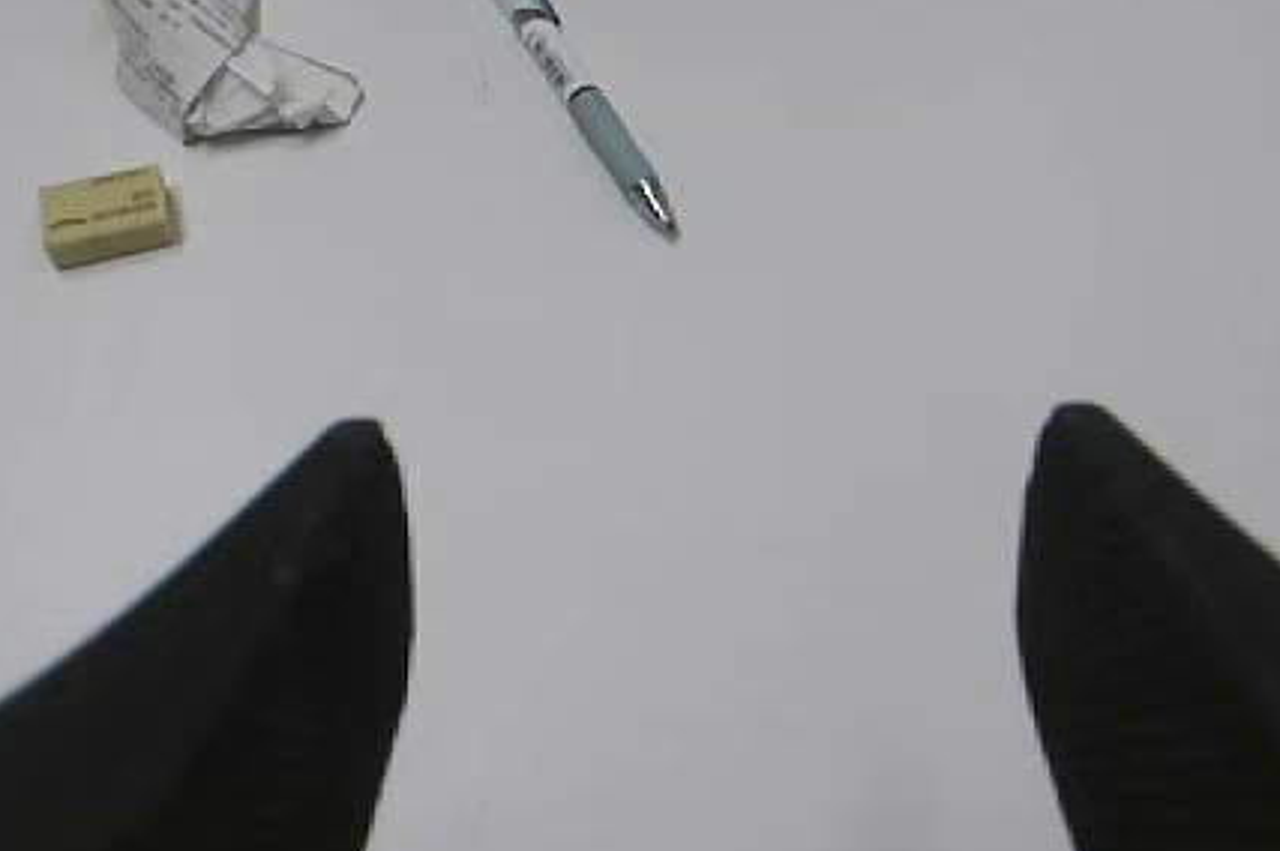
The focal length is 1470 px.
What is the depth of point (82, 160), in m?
0.423
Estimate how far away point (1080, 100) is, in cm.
46.4
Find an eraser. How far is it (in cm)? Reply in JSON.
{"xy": [118, 214], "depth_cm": 39.8}
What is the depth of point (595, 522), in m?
0.365
